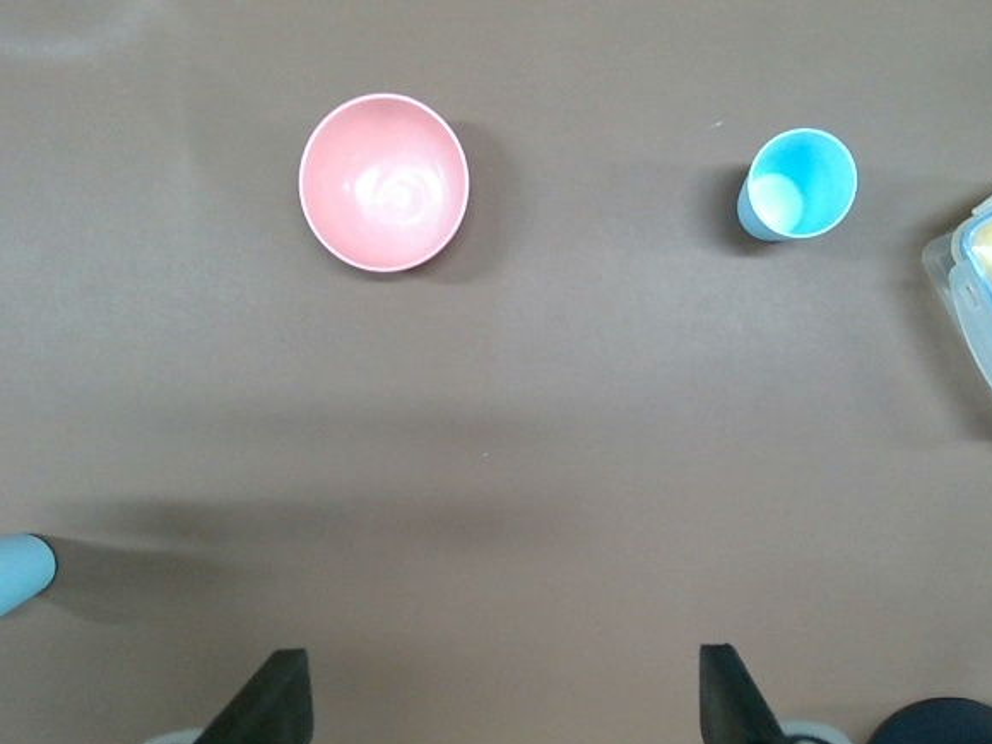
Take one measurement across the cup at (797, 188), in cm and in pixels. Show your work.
True size ≈ 8.5 cm
Edges: (797, 129), (797, 238)
Apparent size = 238 - 129 = 109 px
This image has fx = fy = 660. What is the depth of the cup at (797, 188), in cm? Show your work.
Depth = focal length · true size / apparent size = 660 · 8.5 / 109 = 51.5 cm
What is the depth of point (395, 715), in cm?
61.3
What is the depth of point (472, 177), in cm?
55.6
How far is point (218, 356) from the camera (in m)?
0.585
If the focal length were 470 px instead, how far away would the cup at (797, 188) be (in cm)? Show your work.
Depth = focal length · true size / apparent size = 470 · 8.5 / 109 = 36.7 cm
